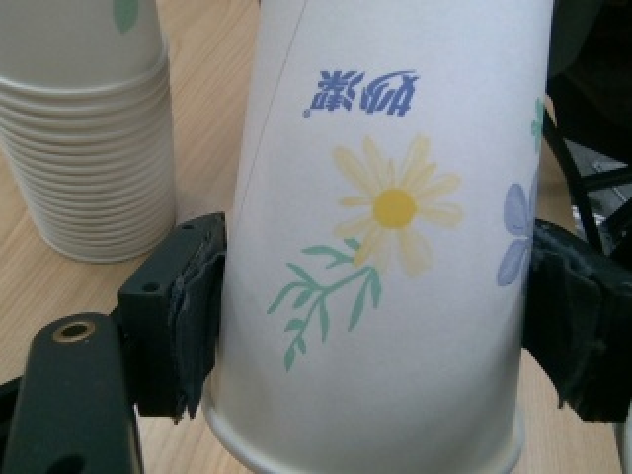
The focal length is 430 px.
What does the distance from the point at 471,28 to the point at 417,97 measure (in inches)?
0.54

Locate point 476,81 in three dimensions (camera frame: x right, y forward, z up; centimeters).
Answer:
(2.6, 6.9, 2.5)

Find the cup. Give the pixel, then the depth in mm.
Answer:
[386, 228], 70 mm

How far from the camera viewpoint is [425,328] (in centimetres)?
7.1

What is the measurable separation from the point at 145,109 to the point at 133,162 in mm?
25

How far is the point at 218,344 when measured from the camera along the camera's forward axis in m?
0.090

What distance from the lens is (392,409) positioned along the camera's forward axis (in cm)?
7.2

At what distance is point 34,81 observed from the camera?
0.475 feet

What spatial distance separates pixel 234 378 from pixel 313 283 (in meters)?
0.027

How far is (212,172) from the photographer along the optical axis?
0.916 ft

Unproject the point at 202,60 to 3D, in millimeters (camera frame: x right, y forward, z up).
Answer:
(-95, 357, 147)

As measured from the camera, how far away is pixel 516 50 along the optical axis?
0.231 feet

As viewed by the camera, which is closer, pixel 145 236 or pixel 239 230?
pixel 239 230

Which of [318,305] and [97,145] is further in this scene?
[97,145]

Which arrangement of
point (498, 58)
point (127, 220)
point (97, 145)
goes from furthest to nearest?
1. point (127, 220)
2. point (97, 145)
3. point (498, 58)

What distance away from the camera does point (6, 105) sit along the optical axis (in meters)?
0.152

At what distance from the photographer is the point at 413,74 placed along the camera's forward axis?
0.222 ft
